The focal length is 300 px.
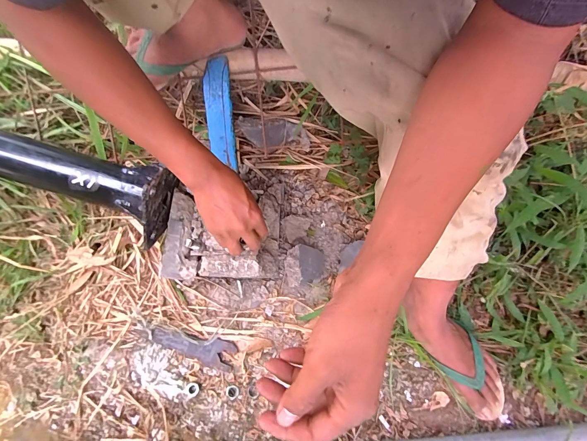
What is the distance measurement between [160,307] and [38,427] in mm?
312

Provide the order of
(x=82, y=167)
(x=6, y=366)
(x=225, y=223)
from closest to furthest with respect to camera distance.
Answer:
(x=225, y=223)
(x=82, y=167)
(x=6, y=366)

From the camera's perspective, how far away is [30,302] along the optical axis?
645 millimetres

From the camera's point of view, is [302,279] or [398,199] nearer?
[398,199]

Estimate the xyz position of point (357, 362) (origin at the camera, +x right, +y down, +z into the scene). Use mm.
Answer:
(44, 97, 207)

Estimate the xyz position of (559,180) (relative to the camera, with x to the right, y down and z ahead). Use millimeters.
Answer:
(507, -77, 575)

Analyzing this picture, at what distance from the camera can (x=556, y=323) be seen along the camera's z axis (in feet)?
1.869

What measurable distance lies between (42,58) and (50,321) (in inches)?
21.72

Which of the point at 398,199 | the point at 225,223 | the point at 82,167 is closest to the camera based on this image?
the point at 398,199

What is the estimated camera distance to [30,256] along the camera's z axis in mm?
659

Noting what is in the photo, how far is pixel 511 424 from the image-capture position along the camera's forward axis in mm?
594

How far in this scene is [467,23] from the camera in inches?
10.47

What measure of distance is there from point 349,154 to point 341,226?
167 millimetres

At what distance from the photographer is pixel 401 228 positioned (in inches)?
9.08

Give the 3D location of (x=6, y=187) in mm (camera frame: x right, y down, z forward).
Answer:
(-610, -69, 640)

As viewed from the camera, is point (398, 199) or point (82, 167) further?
point (82, 167)

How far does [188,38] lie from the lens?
492mm

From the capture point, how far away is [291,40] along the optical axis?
43.1 cm

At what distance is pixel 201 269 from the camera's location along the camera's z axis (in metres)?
0.573

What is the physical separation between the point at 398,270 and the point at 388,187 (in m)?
0.079

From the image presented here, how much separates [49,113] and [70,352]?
0.492 meters

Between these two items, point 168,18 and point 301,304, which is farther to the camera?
point 301,304

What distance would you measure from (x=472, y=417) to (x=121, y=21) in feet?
2.991
